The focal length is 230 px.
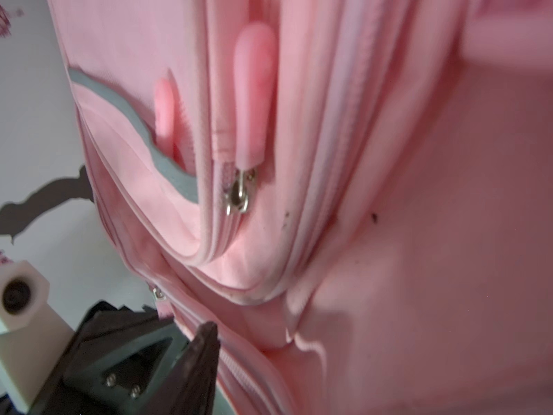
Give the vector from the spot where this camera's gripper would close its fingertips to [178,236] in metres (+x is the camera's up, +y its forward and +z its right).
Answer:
(0.034, 0.031, -0.054)

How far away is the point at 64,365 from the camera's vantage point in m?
0.165

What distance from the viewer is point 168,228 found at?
13.3cm

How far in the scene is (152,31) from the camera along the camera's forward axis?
84 mm

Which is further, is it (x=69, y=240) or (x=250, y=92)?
(x=69, y=240)

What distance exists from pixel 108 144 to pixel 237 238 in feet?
0.376

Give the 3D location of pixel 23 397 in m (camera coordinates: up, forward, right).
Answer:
(-0.114, 0.152, -0.163)

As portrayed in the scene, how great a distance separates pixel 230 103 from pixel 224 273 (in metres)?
0.082

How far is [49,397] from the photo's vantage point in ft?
0.482

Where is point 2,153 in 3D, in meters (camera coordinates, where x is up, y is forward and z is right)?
(0.101, 0.458, -0.548)

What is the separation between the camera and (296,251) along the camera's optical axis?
0.089 m

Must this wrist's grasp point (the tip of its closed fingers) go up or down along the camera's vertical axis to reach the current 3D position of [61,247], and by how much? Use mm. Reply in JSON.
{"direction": "down", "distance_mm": 38}

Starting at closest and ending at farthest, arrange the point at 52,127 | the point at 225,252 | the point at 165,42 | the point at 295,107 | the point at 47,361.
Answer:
1. the point at 295,107
2. the point at 165,42
3. the point at 225,252
4. the point at 47,361
5. the point at 52,127

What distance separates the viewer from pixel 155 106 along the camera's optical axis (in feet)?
0.318

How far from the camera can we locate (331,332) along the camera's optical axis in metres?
0.104

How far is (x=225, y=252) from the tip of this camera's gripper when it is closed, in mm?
42

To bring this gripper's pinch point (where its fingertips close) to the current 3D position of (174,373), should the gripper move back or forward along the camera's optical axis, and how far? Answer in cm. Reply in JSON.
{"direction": "back", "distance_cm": 2.4}

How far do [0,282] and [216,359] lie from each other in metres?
0.150

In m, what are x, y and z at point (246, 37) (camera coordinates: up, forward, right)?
(0.037, 0.054, -0.007)

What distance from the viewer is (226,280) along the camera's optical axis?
12.2 cm

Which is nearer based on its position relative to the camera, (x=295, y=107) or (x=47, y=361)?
(x=295, y=107)

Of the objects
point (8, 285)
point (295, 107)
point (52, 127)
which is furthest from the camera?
point (52, 127)

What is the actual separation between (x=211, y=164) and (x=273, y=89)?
30 mm

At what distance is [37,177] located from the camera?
1.627ft

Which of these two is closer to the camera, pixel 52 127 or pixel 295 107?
pixel 295 107

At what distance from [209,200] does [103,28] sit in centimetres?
10.1

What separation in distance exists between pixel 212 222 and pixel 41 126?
2.091ft
